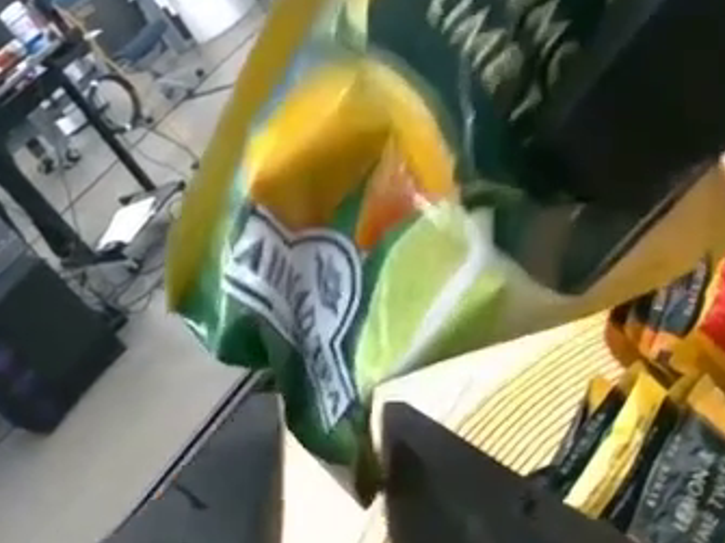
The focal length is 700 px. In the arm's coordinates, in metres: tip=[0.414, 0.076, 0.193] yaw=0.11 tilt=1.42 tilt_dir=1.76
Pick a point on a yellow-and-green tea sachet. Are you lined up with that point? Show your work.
Yellow-and-green tea sachet: at (321, 236)
Going straight down, the gripper lands at: (339, 429)
Offset right in the picture ≈ 0.013 m (as if seen from straight overhead; perspective puts the point's pixel left of the landing spot)
Offset up in the picture ≈ -0.004 m
Picture right, in the arm's axes = (cos(yaw), sin(yaw)) = (cos(0.11), sin(0.11)) = (0.994, 0.110)
Picture up, in the arm's axes = (-sin(yaw), cos(yaw)) = (-0.110, 0.994)
Move = offset right × picture right + offset up × picture up = 0.013 × (0.994, 0.110) + (-0.004) × (-0.110, 0.994) = (0.013, -0.003) m
New position = tip + move = (0.414, 0.076) + (0.013, -0.003) = (0.427, 0.073) m
Length of the move = √(0.013² + (-0.003)²) = 0.013 m
Lined up (within 0.02 m)? 0.013 < 0.02, so yes
